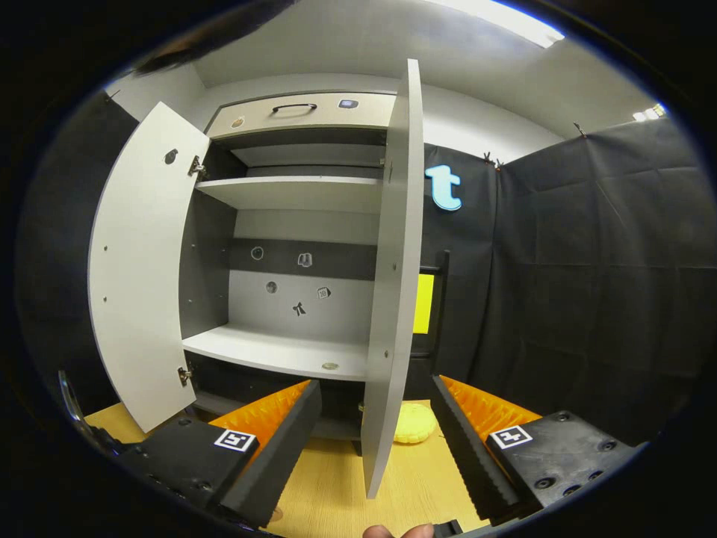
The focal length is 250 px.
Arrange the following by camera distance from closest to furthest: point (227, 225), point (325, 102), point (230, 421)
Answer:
1. point (230, 421)
2. point (325, 102)
3. point (227, 225)

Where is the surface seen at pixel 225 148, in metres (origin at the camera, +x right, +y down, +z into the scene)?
(-0.375, -0.380, 0.508)

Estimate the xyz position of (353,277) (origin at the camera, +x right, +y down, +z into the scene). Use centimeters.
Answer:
(-1.5, 3.0, 74.6)

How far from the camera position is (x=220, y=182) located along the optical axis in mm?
459

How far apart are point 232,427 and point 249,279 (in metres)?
0.72

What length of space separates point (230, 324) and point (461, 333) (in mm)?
995

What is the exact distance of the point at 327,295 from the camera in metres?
0.74

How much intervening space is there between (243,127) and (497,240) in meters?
1.17

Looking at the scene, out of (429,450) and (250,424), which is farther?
(429,450)

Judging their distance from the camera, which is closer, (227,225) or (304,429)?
(304,429)

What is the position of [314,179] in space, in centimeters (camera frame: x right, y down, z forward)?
(-9.6, -21.5, 47.0)

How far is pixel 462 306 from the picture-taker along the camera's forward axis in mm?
1038

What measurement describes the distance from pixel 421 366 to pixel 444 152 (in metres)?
1.25

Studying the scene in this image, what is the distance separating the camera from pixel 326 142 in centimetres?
53.7

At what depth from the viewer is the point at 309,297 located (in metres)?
0.74

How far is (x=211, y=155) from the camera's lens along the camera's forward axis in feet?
1.53

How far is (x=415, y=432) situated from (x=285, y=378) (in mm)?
470

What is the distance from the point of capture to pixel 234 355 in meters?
0.46

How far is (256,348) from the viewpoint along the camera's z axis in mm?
538

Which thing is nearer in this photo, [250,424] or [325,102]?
[250,424]

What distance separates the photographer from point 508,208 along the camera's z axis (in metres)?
0.98

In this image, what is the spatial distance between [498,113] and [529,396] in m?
1.98

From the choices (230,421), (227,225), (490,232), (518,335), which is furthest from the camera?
(490,232)
